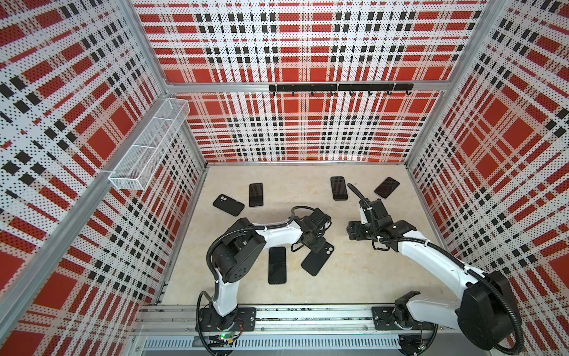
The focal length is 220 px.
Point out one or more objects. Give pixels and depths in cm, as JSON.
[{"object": "black phone", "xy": [388, 186], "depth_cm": 115.7}, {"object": "black hook rail", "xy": [273, 88], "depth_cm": 89.5}, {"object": "black phone case", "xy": [225, 203], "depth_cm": 106.7}, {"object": "black phone far left upright", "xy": [256, 195], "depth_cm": 121.8}, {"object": "aluminium front rail", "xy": [169, 319], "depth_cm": 76.4}]
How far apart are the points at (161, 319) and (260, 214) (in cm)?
52.1
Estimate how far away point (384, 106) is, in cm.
101.9
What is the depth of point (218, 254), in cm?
50.8
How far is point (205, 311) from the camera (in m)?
0.759
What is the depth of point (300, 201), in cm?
107.0
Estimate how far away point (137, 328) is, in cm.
74.3
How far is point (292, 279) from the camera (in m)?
0.841
